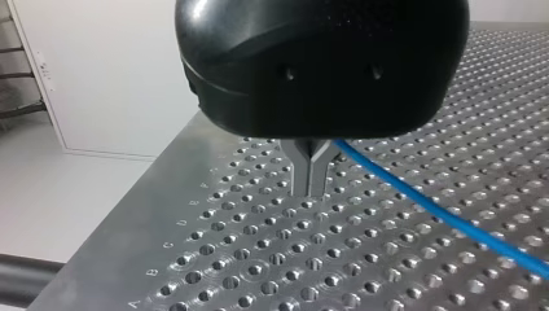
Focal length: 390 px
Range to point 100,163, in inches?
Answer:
61.5
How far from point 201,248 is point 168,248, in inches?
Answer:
0.7
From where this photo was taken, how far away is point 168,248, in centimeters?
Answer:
22.3
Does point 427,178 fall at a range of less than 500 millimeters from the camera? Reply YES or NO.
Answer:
YES
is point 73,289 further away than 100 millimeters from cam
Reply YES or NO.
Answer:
YES
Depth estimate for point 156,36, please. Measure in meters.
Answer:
1.302
